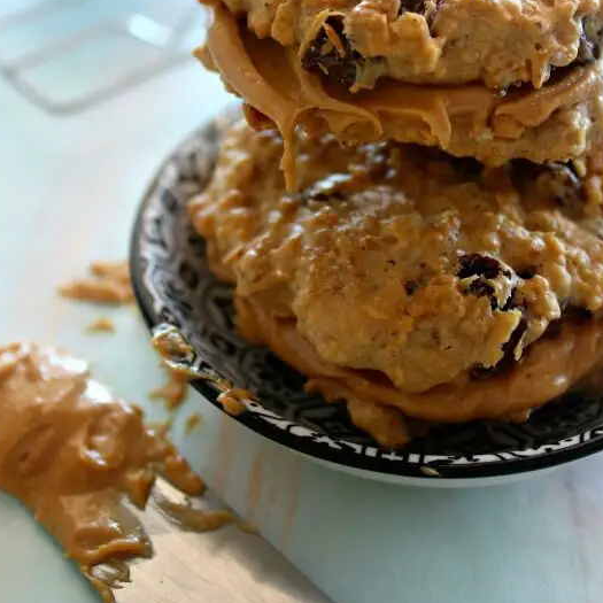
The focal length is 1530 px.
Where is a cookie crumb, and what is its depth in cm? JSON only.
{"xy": [101, 285], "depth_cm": 30.9}
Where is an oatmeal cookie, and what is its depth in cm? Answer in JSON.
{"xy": [438, 105], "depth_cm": 22.4}
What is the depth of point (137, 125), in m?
0.37
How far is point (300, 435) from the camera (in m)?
0.24
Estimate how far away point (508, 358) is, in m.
0.24
